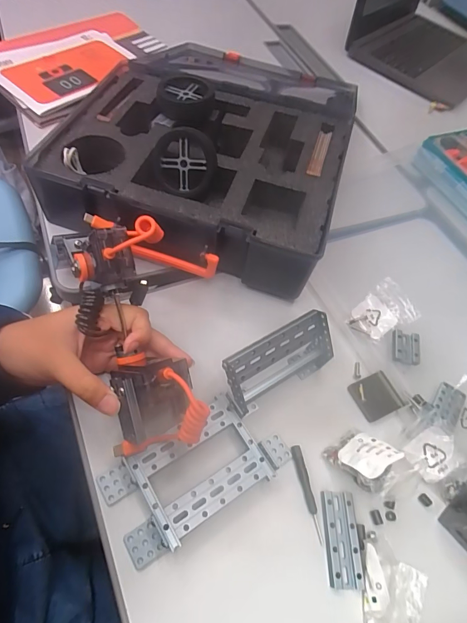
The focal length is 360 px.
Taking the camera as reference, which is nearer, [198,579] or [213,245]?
[198,579]

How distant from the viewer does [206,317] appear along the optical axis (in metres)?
0.372

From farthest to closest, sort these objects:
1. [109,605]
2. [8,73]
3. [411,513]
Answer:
[8,73], [109,605], [411,513]

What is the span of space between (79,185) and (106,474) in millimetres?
260

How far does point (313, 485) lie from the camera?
29.7 cm

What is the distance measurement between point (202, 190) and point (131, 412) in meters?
0.236

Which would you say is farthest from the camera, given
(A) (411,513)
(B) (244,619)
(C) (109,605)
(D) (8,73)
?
(D) (8,73)

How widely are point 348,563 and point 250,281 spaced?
25.3cm

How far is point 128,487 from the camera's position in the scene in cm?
27.2

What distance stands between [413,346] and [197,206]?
0.831 feet

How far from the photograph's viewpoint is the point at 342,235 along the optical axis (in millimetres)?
456

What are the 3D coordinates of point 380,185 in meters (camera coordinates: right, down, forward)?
(0.195, -0.169, 0.504)

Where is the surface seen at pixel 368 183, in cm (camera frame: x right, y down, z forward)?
(17.8, -17.2, 50.2)

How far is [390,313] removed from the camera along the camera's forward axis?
386 mm

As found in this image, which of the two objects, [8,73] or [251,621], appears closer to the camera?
[251,621]

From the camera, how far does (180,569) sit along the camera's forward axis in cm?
25.4

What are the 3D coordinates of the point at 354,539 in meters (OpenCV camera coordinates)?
(0.092, 0.175, 0.279)

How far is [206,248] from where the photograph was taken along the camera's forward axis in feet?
1.122

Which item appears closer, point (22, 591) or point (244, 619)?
point (244, 619)

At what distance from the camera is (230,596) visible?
0.839 ft

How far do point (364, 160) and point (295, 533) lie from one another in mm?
459

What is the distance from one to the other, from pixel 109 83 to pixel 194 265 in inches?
10.71

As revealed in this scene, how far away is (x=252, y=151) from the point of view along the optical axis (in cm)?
39.5
